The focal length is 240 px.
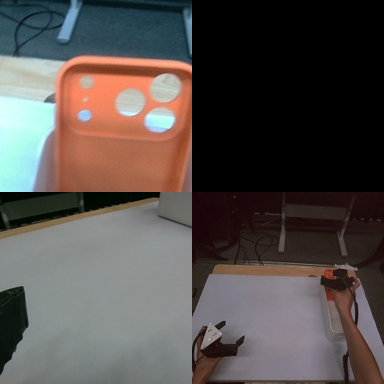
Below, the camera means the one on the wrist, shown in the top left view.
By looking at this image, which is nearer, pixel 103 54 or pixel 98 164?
pixel 98 164

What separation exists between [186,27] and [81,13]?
65.5cm

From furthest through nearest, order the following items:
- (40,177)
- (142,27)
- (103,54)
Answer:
(142,27) → (103,54) → (40,177)

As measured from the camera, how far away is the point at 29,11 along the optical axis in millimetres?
1568

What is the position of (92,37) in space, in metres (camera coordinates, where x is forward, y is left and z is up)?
(1.423, 0.023, 0.348)

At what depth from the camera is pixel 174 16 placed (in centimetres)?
161.4

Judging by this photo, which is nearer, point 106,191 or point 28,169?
point 106,191

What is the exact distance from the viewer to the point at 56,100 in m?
0.124

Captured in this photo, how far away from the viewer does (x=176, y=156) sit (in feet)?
0.450

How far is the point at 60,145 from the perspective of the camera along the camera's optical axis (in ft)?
0.441

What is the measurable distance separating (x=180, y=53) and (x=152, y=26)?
27.9 cm

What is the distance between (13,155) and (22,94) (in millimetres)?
99

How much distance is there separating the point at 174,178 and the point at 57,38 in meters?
1.283

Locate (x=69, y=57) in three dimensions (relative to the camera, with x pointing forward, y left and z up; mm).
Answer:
(1290, 145, 207)

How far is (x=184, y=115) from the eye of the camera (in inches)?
5.15

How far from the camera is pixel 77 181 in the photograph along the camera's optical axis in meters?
0.143

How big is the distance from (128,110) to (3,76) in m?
0.179

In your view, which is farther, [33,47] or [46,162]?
[33,47]

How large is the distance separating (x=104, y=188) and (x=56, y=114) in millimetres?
57

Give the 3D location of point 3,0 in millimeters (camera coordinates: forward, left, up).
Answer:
(1636, 654, 677)

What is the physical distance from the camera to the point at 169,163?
0.458 ft

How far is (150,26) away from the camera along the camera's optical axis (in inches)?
60.13

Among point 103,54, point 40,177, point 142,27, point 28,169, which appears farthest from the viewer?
point 142,27
